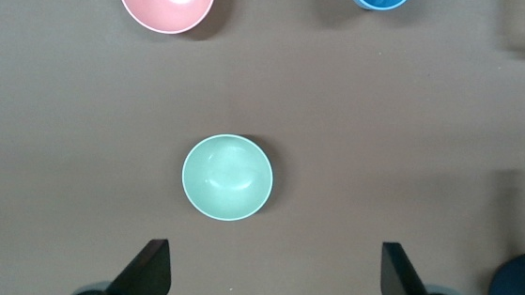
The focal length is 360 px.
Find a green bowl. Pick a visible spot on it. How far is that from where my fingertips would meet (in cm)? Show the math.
Where the fingertips would meet: at (278, 250), depth ~ 16.4 cm
Green bowl: at (226, 172), depth ~ 59.1 cm
Forward = object depth - fingertip depth = 59.1 - 16.4 = 42.7 cm
Right of the fingertips ~ -11.3 cm
Down from the fingertips ~ 2.9 cm
Distance = sqrt(forward**2 + right**2 + down**2) = sqrt(42.7**2 + (-11.3)**2 + 2.9**2) = 44.3 cm
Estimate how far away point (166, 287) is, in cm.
14.6
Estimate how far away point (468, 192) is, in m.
0.60
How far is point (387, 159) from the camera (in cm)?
59.1
